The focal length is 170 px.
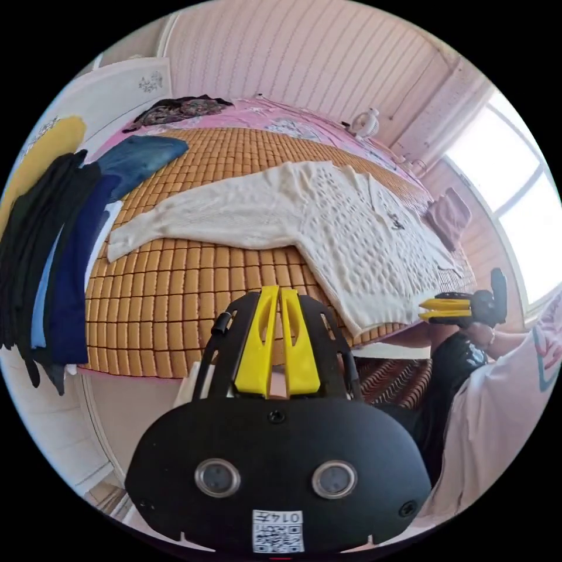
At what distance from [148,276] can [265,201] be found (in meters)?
0.24

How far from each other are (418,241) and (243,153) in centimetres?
60.2

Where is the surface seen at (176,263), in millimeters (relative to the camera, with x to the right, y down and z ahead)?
(-159, -36, 217)

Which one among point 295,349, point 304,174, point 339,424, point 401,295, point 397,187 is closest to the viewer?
point 339,424

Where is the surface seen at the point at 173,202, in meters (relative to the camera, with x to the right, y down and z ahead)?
(-0.200, -0.155, 0.241)

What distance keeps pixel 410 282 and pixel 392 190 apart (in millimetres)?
502

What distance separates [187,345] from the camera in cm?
18.6

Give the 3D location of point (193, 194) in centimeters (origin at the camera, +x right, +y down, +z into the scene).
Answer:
(-17.0, -17.8, 26.0)

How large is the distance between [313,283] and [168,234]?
0.25 meters

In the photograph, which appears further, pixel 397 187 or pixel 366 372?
pixel 397 187

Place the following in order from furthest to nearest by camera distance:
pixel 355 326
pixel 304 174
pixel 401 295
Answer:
pixel 304 174 → pixel 401 295 → pixel 355 326

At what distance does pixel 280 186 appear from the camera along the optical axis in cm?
32.3

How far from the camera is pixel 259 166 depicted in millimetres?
355

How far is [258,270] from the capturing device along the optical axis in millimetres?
245

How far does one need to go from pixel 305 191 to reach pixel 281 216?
0.12 meters

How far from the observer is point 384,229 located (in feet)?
1.20

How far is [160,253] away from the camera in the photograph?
0.22m

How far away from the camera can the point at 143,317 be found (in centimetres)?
17.9

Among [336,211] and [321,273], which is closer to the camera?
[321,273]

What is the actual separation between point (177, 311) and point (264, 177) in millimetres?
328

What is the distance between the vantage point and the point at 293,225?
0.926ft

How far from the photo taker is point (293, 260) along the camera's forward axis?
26.6cm

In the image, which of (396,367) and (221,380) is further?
(396,367)
